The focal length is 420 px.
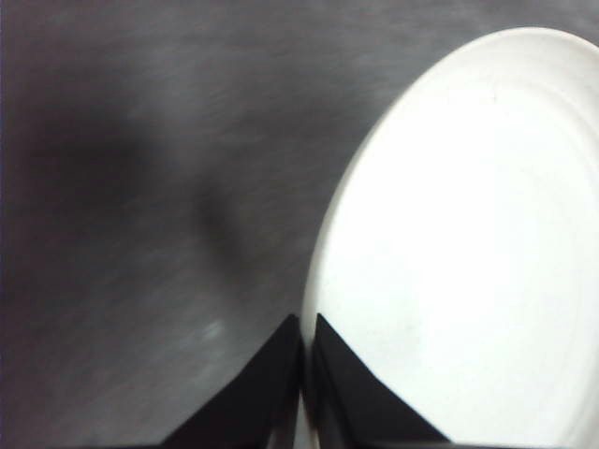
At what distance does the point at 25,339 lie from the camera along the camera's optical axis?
0.750ft

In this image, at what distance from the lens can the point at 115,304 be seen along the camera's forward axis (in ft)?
0.827

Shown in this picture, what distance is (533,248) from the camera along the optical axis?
175mm

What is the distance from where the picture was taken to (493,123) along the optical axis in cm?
15.2

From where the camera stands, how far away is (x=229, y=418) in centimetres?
7.3

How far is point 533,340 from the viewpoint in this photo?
0.181 meters

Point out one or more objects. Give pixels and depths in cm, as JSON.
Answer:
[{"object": "plate", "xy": [469, 243], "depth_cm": 15.6}]

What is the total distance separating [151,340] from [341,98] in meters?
0.249

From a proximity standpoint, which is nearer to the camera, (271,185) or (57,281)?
(57,281)

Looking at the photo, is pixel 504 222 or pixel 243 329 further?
pixel 243 329

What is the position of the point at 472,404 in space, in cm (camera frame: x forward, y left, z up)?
(16.4, -6.3, -6.9)

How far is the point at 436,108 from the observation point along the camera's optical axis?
5.41 inches

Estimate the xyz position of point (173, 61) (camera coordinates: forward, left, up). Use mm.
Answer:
(313, 97, 120)

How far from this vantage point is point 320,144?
0.351 metres

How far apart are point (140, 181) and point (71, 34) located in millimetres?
111

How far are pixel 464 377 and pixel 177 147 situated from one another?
0.230 m

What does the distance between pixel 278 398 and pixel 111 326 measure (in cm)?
20.0

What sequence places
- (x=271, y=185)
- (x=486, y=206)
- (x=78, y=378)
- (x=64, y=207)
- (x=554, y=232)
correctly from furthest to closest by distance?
1. (x=271, y=185)
2. (x=64, y=207)
3. (x=78, y=378)
4. (x=554, y=232)
5. (x=486, y=206)
